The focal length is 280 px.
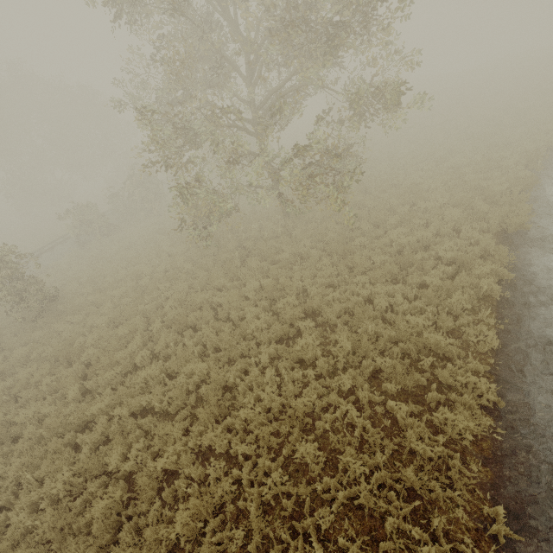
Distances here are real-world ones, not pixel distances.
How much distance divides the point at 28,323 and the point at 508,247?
2003 centimetres

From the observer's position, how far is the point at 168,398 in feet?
24.5

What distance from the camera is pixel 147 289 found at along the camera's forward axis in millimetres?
12609

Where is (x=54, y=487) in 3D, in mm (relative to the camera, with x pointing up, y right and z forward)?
(-4922, -5183, 6441)

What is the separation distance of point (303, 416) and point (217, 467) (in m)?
2.18

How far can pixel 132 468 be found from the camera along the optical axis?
20.7 ft

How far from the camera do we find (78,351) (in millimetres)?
10289

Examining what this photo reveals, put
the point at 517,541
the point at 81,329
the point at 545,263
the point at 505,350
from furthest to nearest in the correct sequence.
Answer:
the point at 81,329, the point at 545,263, the point at 505,350, the point at 517,541

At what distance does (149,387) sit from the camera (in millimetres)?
8242

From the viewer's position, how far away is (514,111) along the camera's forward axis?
1784 cm

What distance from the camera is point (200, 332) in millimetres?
9820

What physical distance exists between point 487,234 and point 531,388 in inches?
222

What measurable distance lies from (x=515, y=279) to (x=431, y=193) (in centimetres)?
620

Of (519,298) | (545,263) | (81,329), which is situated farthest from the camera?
(81,329)

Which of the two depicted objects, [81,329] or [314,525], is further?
[81,329]

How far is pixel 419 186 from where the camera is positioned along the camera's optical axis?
1309 centimetres

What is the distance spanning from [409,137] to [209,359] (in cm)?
2025

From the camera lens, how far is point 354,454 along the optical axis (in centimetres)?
525

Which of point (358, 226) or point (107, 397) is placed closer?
point (107, 397)

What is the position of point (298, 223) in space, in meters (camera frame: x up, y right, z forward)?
(2.72, 1.13, 14.15)

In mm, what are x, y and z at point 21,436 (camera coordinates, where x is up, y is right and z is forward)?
(-4547, -7243, 7844)

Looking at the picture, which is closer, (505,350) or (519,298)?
(505,350)
